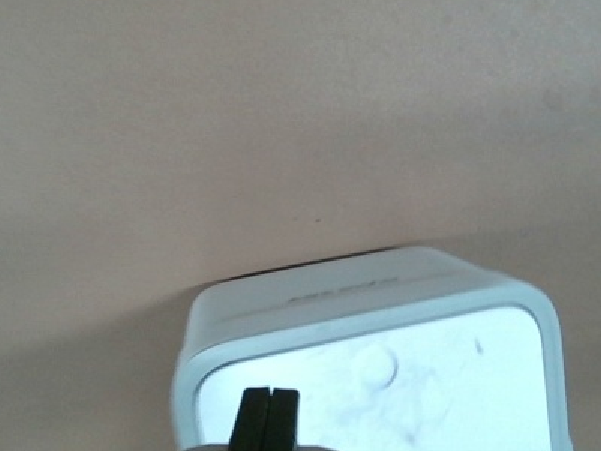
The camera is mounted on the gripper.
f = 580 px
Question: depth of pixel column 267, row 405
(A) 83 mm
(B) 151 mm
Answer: B

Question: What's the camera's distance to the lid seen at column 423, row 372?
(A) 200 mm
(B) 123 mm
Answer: A

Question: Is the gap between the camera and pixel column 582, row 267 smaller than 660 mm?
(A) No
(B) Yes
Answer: B

